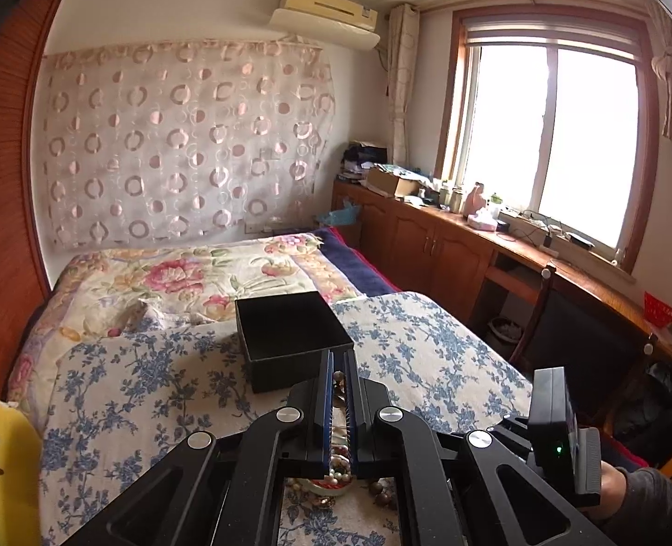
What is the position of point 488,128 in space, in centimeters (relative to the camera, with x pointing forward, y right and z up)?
(163.6, 107.6, 104.3)

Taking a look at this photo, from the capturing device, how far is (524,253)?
3.823 feet

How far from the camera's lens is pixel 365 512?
0.194 metres

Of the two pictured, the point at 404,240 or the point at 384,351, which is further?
the point at 404,240

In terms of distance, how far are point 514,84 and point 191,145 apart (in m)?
2.270

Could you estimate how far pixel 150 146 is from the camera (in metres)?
1.509

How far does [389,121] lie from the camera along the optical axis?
2091 mm

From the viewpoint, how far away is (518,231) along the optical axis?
143.5 cm

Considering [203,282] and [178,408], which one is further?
[203,282]

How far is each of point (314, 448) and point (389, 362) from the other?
13.57 inches

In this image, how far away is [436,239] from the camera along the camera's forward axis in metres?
1.569

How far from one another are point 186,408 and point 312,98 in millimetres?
2258

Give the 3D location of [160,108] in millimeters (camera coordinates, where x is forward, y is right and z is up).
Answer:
(1425, -1182, 1128)

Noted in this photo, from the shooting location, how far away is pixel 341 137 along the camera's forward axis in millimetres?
2214

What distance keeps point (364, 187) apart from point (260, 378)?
6.540 ft

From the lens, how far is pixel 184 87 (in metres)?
1.443

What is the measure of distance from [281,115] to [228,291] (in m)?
1.511

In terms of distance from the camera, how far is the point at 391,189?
184.6 centimetres

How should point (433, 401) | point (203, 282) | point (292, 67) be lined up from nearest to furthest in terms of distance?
point (433, 401), point (203, 282), point (292, 67)

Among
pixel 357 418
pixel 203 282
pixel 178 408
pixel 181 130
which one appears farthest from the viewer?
pixel 181 130

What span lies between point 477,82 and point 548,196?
1.004 meters

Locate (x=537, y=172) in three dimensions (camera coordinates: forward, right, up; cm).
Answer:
(136.1, 123.6, 63.7)

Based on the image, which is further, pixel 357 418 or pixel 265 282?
pixel 265 282
